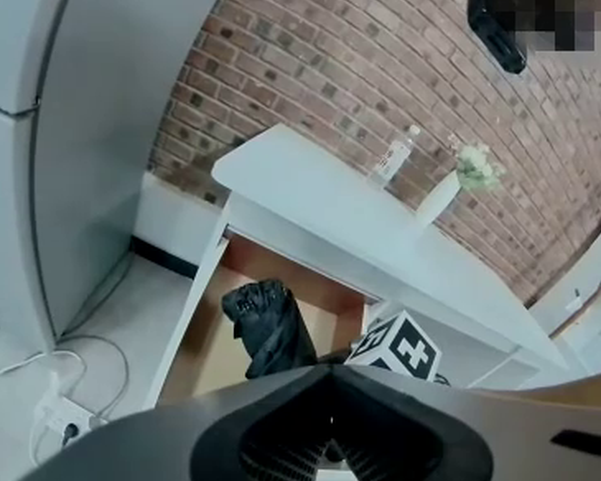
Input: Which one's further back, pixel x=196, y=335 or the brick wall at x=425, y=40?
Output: the brick wall at x=425, y=40
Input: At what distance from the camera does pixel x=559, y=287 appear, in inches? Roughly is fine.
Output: about 42in
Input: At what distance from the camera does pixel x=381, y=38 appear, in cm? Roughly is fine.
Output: about 61cm
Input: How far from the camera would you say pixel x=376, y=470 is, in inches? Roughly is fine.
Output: about 3in
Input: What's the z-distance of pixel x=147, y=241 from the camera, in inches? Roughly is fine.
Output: about 37in
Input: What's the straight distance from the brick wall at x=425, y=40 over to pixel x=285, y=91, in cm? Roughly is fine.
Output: about 48cm
